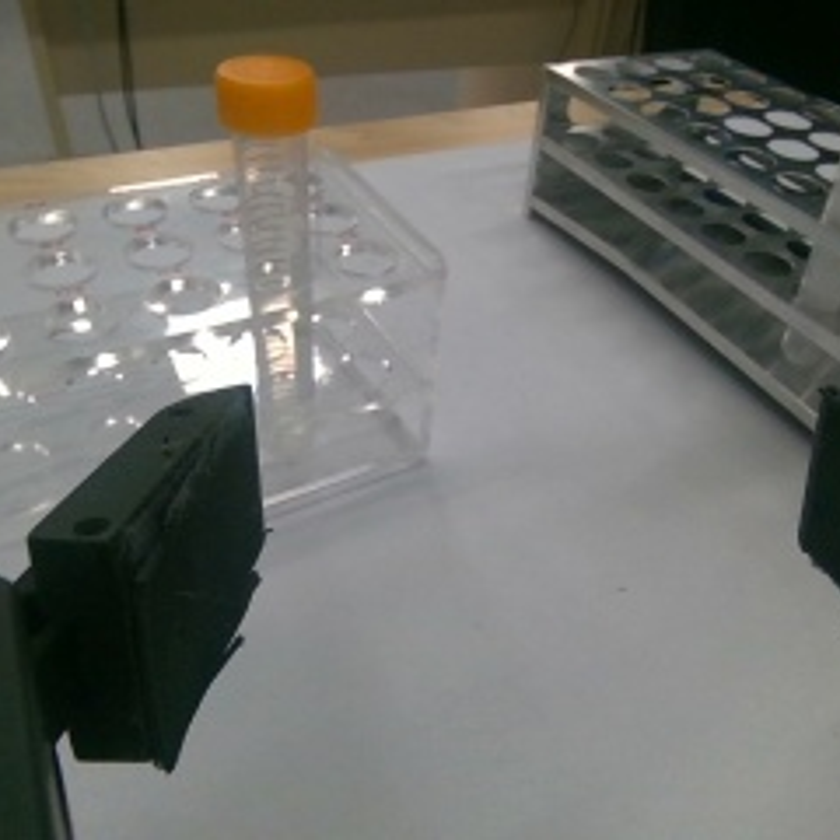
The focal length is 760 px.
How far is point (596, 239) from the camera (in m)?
0.338
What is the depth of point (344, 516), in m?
0.228
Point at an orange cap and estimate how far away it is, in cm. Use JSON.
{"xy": [267, 82], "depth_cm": 15.4}
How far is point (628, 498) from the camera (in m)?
0.244
